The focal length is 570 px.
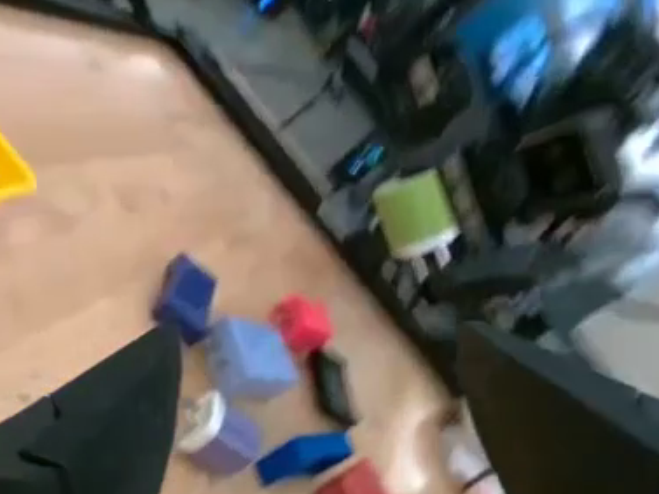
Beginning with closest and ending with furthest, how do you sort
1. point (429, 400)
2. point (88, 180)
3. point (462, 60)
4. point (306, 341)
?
point (462, 60), point (88, 180), point (306, 341), point (429, 400)

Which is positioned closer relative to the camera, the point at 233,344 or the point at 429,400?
the point at 233,344

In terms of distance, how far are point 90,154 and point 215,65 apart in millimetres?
380

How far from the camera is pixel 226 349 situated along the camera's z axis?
0.355 metres

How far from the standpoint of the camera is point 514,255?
13.40 inches

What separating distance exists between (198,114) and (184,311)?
343 mm

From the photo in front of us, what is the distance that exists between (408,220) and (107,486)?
0.730ft

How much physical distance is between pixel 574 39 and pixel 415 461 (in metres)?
0.965

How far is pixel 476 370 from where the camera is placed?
0.102 meters

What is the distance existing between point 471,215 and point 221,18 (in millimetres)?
4819

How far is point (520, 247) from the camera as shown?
13.62 inches

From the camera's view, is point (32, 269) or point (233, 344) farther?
point (233, 344)

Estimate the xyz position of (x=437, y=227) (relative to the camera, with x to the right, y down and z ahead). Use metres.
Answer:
(0.051, -0.009, 0.279)

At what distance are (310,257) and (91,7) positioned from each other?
1.116 ft

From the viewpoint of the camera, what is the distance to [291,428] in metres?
0.394

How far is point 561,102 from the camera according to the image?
39.2cm

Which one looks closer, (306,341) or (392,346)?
(306,341)

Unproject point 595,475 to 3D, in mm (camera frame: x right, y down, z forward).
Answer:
(32, 28, 73)

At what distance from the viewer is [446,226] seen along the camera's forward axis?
0.929ft

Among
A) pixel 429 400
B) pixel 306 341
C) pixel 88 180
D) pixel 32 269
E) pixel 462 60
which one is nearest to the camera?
pixel 32 269

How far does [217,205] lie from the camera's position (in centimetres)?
51.9

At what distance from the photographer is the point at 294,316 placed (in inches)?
17.75

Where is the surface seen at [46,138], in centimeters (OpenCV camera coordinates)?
(-19.3, -7.4, 36.7)
